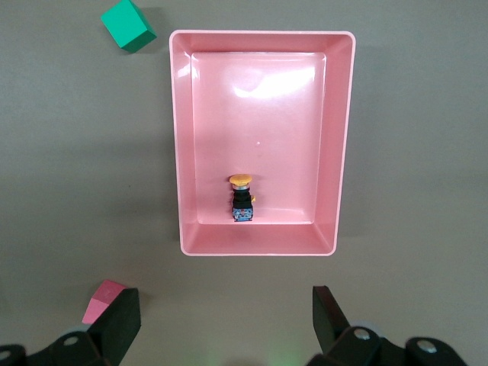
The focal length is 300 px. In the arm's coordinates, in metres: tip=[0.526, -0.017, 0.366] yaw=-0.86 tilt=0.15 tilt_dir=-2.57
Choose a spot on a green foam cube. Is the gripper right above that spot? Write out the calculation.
Green foam cube: pixel (129, 24)
Going straight down, the gripper lands at: (241, 163)
Offset right in the image ≈ -0.156 m
Offset up in the image ≈ 0.214 m
Image right, in the arm's axes = (cos(yaw), sin(yaw)) = (cos(-0.86), sin(-0.86)) = (0.652, -0.758)
Image up, in the arm's axes = (-sin(yaw), cos(yaw)) = (0.758, 0.652)
Move = offset right * image right + offset up * image up = -0.156 * (0.652, -0.758) + 0.214 * (0.758, 0.652) = (0.060, 0.258) m
Goal = tip + move = (0.526, -0.017) + (0.060, 0.258) = (0.586, 0.241) m
Distance to move = sqrt(0.060^2 + 0.258^2) = 0.265 m
Lined up (within 0.02 m)? 0.265 >= 0.02, so no
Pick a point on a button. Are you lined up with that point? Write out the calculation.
Button: pixel (241, 197)
Going straight down, the gripper lands at: (241, 163)
Offset right in the image ≈ -0.001 m
Offset up in the image ≈ -0.055 m
Image right, in the arm's axes = (cos(yaw), sin(yaw)) = (cos(-0.86), sin(-0.86)) = (0.652, -0.758)
Image up, in the arm's axes = (-sin(yaw), cos(yaw)) = (0.758, 0.652)
Move = offset right * image right + offset up * image up = -0.001 * (0.652, -0.758) + (-0.055) * (0.758, 0.652) = (-0.042, -0.035) m
Goal = tip + move = (0.526, -0.017) + (-0.042, -0.035) = (0.484, -0.052) m
Distance to move = sqrt((-0.042)^2 + (-0.035)^2) = 0.055 m
Lined up (within 0.02 m)? 0.055 >= 0.02, so no
